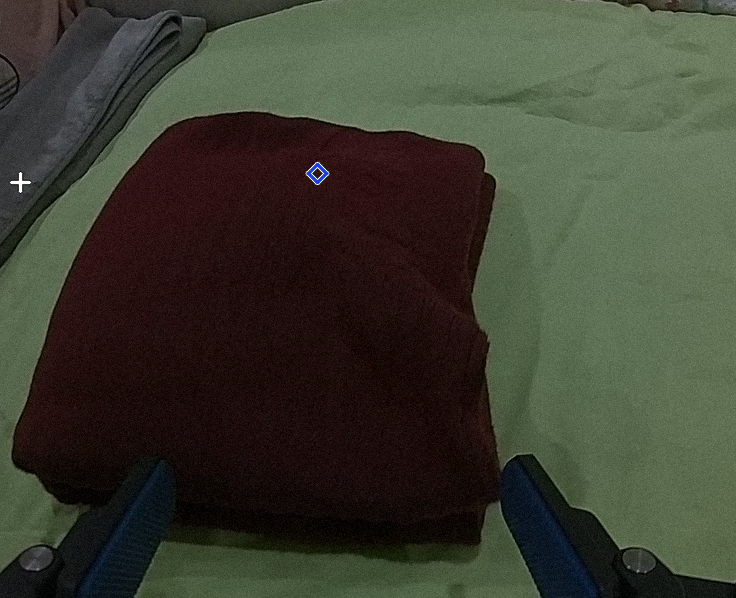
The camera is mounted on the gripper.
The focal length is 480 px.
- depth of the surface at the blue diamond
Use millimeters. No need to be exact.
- 265 mm.
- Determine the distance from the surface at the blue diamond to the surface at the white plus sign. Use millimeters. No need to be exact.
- 400 mm.
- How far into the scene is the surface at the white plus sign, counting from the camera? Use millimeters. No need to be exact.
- 432 mm.
